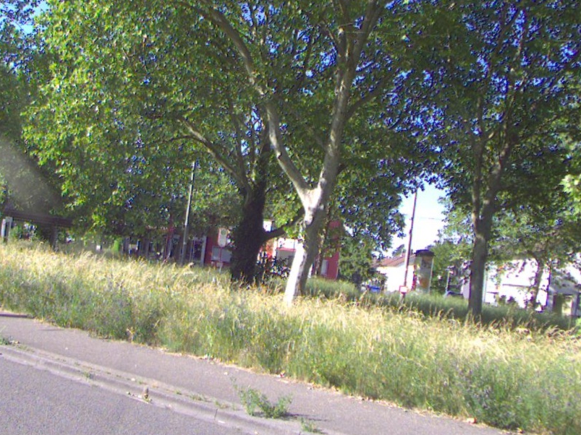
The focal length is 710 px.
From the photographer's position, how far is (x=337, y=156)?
829 inches

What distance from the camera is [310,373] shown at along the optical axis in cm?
964

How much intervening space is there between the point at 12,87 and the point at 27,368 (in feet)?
73.9

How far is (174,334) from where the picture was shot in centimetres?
1071

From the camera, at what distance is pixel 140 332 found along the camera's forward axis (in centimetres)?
1116

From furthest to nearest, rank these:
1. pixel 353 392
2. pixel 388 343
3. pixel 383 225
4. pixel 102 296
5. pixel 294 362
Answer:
1. pixel 383 225
2. pixel 102 296
3. pixel 388 343
4. pixel 294 362
5. pixel 353 392

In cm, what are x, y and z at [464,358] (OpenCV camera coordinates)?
(215, 173, 940)

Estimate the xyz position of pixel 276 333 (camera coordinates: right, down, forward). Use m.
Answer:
(-0.22, 1.70, 10.90)

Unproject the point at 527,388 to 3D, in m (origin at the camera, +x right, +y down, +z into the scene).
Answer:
(2.50, 1.78, 8.10)

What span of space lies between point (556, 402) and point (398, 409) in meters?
1.67

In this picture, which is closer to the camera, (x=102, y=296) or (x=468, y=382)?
(x=468, y=382)

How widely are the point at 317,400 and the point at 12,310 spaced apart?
736 centimetres

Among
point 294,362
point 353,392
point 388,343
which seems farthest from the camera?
point 388,343

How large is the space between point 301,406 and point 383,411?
1.05 meters

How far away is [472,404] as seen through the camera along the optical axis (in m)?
8.63

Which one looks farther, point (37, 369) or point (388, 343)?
point (388, 343)

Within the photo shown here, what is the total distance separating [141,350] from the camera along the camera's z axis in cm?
1064

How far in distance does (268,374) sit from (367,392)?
1436mm

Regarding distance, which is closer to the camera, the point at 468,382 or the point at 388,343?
the point at 468,382

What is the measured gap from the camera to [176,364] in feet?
32.2

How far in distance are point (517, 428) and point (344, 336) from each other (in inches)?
118

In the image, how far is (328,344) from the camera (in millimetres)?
9906

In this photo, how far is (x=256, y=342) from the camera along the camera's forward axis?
34.1 feet
